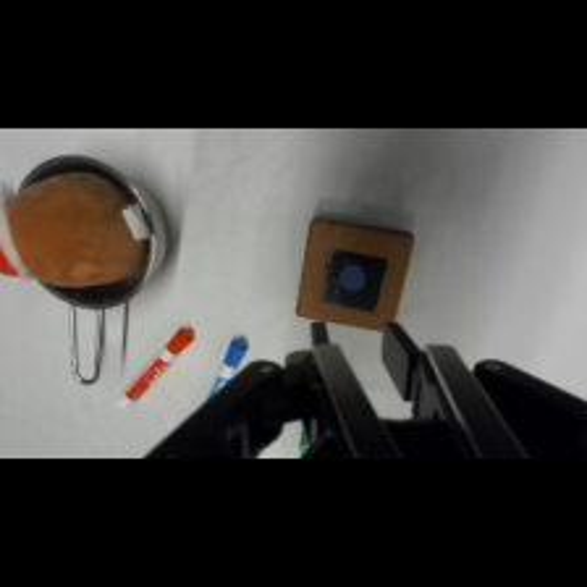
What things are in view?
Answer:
a metal pan, a brown rounded object, red and blue markers, a brown square block, a gripper
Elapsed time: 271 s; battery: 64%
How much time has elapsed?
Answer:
271 s
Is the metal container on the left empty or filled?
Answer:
It is filled by a brown, rounded object.
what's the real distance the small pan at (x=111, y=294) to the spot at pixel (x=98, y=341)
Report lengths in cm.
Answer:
Somewhere around 9 centimetres.
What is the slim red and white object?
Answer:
a marker pen
